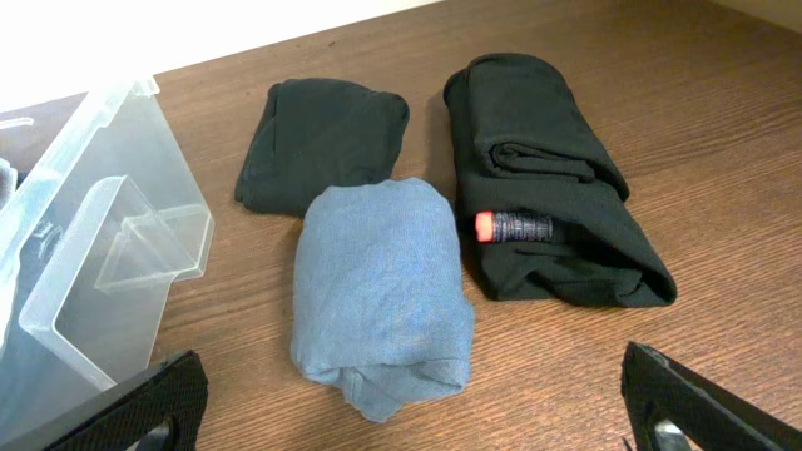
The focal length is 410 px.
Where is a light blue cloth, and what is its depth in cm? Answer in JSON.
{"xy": [382, 330], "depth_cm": 18.3}
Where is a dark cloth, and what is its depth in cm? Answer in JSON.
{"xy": [533, 163], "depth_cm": 25.9}
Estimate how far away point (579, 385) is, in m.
0.214
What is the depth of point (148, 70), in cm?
53.5
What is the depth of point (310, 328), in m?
0.197
